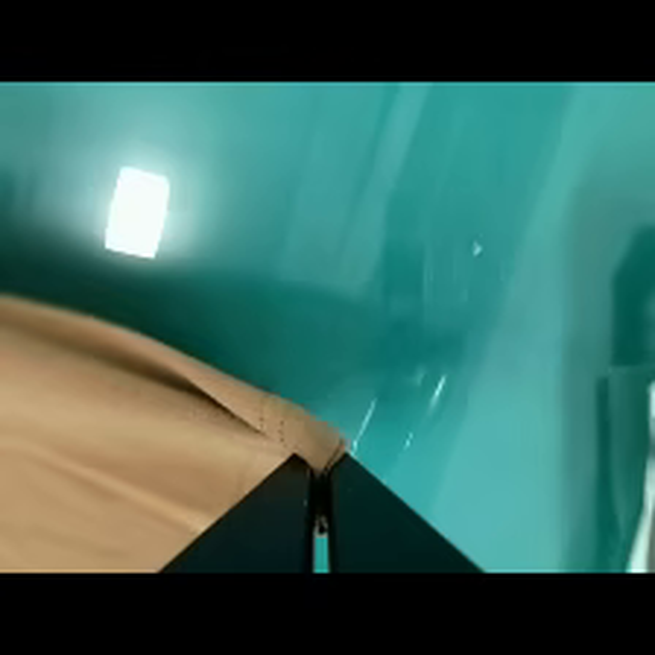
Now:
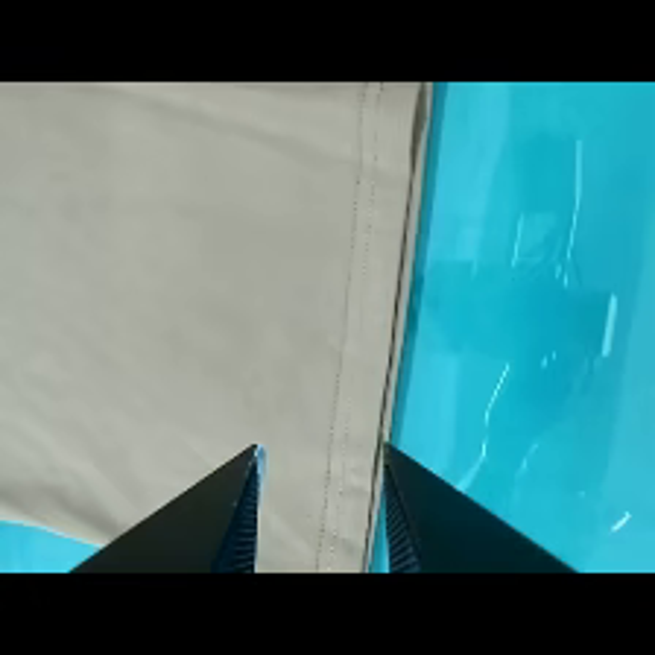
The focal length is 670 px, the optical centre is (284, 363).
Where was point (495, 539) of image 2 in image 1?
on the gripper
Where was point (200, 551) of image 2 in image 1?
on the gripper
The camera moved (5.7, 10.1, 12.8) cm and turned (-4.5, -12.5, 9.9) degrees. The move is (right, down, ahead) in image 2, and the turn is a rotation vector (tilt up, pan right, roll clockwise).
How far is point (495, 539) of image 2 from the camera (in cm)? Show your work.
In image 1: it moves with the camera, so can't triangulate
Depth ~ 11.8 cm
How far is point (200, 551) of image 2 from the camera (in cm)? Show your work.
In image 1: it moves with the camera, so can't triangulate
Depth ~ 11.2 cm
